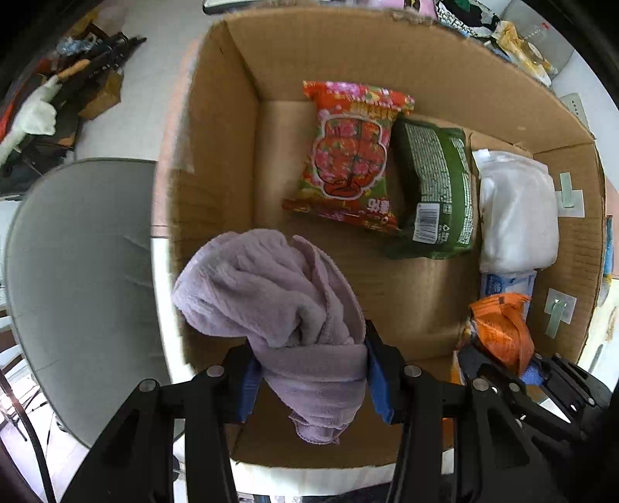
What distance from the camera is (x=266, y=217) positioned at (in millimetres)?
185

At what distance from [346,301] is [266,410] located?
11.7 centimetres

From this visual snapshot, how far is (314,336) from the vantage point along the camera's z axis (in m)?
0.088

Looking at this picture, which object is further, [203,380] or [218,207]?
[218,207]

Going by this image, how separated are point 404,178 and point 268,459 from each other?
219 millimetres

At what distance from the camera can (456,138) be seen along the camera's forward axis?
15.7 centimetres

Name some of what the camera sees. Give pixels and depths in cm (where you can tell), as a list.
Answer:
- open cardboard box (216, 162): 11.0 cm
- green packet (437, 189): 14.6 cm
- grey round chair seat (77, 271)
- red flowered packet (348, 154): 14.3 cm
- bunched lilac towel (278, 294): 8.4 cm

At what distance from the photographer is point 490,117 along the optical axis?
13.8cm

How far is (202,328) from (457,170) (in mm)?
189

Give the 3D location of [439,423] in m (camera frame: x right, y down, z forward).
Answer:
(0.038, 0.047, 0.051)

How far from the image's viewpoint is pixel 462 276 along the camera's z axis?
0.196 m

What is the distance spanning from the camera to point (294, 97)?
0.531 feet

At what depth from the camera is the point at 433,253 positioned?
0.554 ft

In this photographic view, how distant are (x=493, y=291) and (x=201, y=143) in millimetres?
240

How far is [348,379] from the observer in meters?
0.088

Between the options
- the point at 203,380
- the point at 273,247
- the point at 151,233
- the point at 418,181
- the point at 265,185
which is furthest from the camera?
the point at 151,233

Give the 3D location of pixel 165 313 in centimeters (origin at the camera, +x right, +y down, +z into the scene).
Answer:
(-15.1, 5.2, 21.0)

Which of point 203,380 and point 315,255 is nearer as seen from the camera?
point 203,380
